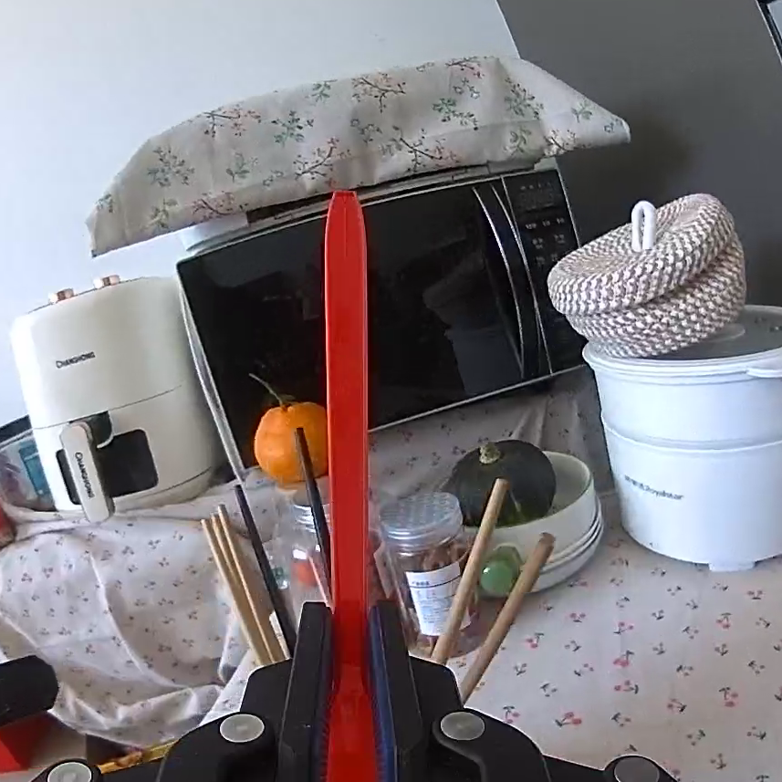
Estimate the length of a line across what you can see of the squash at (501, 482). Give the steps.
Real span ≈ 9.7 cm
Edge pixels: (445, 482), (556, 482)
Apparent span = 556 - 445 = 111 px
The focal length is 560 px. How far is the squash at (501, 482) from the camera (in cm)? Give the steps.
Depth = focal length * real span / apparent span = 560 * 9.7 / 111 = 48.9 cm
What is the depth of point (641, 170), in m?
0.620
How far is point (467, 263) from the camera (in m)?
0.579
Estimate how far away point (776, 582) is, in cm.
35.0
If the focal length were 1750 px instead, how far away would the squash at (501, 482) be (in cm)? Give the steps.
Depth = focal length * real span / apparent span = 1750 * 9.7 / 111 = 152.9 cm
